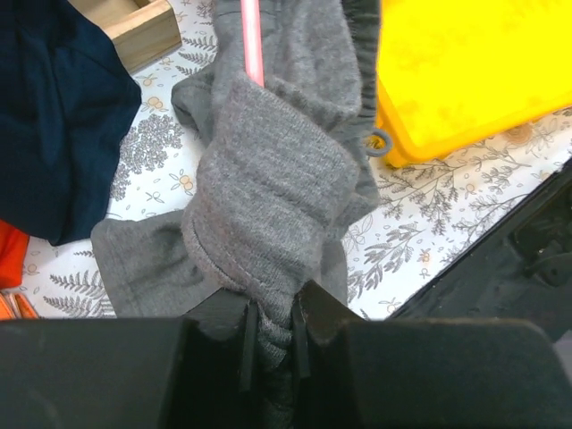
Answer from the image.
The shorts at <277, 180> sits 9.1 centimetres from the camera.
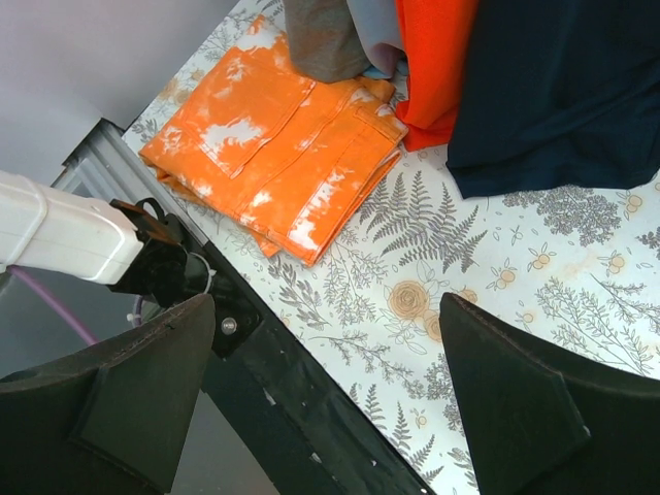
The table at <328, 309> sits 43.9 centimetres from the camera.
